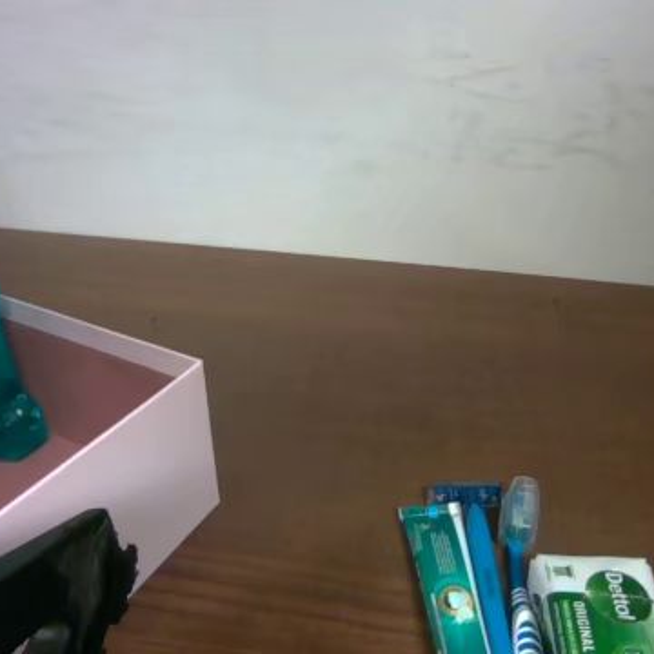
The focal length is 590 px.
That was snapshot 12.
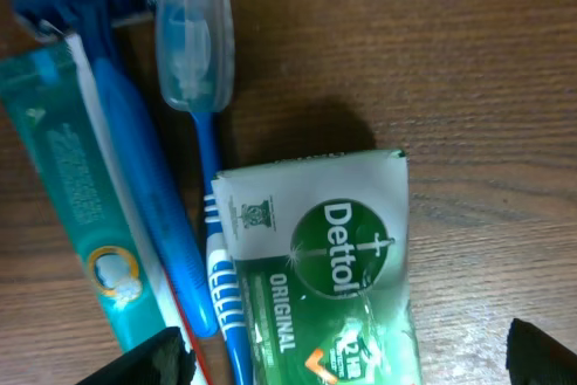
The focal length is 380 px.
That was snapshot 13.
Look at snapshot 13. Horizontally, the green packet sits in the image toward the left.
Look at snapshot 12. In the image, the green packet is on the right.
